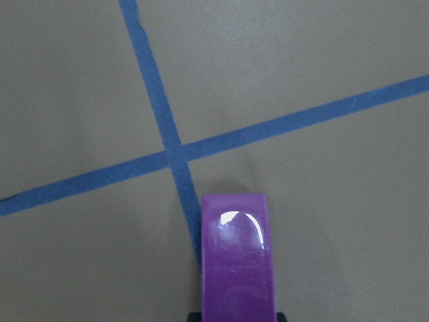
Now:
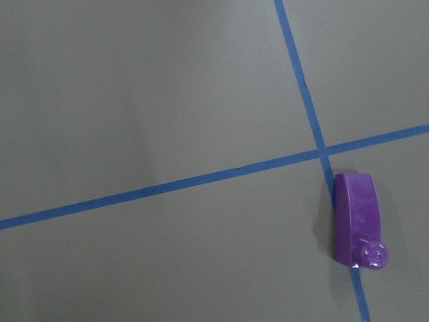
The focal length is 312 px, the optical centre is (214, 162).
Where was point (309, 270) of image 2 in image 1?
out of view
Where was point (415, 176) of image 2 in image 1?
[359, 191]
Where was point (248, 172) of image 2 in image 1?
[24, 207]
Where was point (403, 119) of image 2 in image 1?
[332, 81]
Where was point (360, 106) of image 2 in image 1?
[248, 62]
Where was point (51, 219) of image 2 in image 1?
out of view
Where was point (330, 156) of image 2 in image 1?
[189, 162]
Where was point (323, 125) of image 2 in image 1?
[177, 103]
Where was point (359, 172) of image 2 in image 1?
[250, 190]
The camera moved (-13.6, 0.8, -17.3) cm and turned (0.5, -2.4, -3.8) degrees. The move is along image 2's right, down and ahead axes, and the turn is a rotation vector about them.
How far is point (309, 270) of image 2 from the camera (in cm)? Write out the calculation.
Match in image 1: out of view, so can't triangulate
Depth ≈ 33.5 cm
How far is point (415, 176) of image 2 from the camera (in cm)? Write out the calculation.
Match in image 1: (359, 191)
Lens distortion: small
Corrected for the turn = (359, 191) rotated by (-0.5, 2.4, 3.8) degrees = (373, 205)
Disparity in x = 373 − 415 = -42 px
Pixels from centre = 373 − 214 = 159 px
Depth = (focal length × move right − pixels from centre × move ahead) ÷ disparity = (312 × (-13.6) − 159 × (-17.3)) ÷ (-42) = (-4243.2 − (-2750.7)) ÷ (-42) = -1492.5 ÷ (-42) = 35.5 cm
